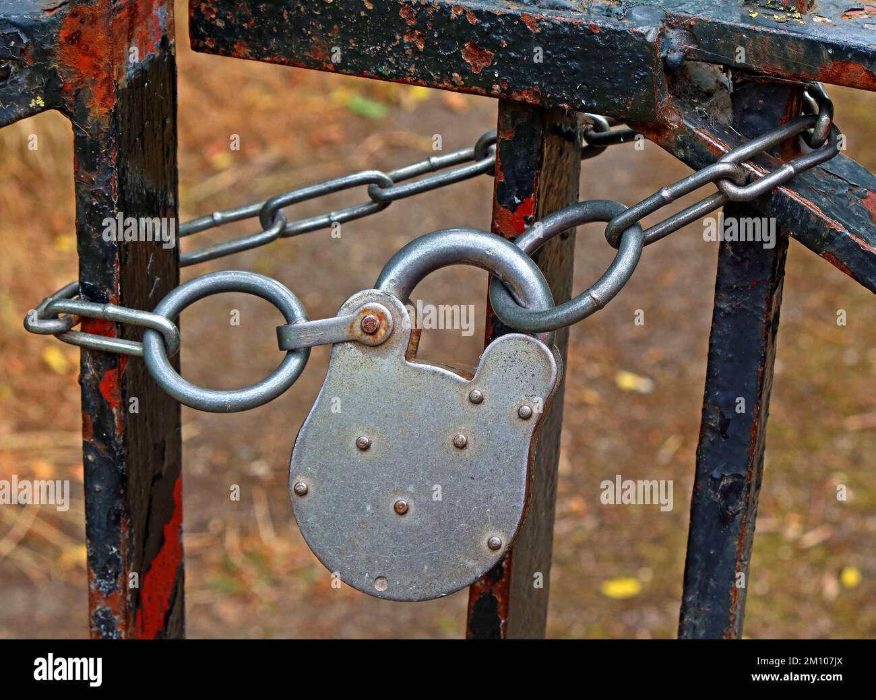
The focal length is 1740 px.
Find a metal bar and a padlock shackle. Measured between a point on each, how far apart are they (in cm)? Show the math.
Metal bar: pixel (736, 405), depth ~ 45.7 cm
Padlock shackle: pixel (470, 255), depth ~ 43.0 cm
Difference across the image ~ 8.0 cm
Depth difference = 45.7 - 43.0 = 2.7 cm
Total distance = sqrt(difference across the image**2 + depth difference**2) = sqrt(8.0**2 + 2.7**2) = 8.4 cm
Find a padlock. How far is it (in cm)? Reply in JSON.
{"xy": [423, 435], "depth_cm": 43.8}
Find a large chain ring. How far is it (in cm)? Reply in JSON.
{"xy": [213, 394], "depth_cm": 44.2}
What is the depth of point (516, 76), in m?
0.429
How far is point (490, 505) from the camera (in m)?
0.438
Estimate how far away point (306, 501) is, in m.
0.450
